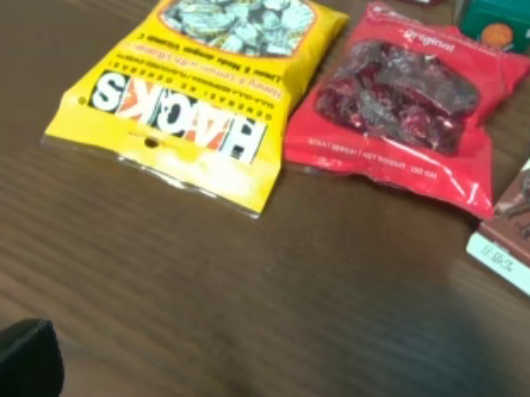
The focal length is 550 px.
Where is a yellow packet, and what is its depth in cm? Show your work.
Pixel: (189, 95)
Opposite edges: (118, 43), (288, 117)
Span in the image = sqrt((288 - 118)^2 + (117 - 43)^2) = 185 px
Real span ≈ 9.9 cm
Distance = focal length * real span / span in the image = 550 * 9.9 / 185 = 29.4 cm
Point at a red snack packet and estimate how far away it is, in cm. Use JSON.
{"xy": [384, 124], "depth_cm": 27.4}
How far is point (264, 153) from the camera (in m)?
0.264
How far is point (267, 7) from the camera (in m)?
0.329
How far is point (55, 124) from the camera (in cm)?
26.7
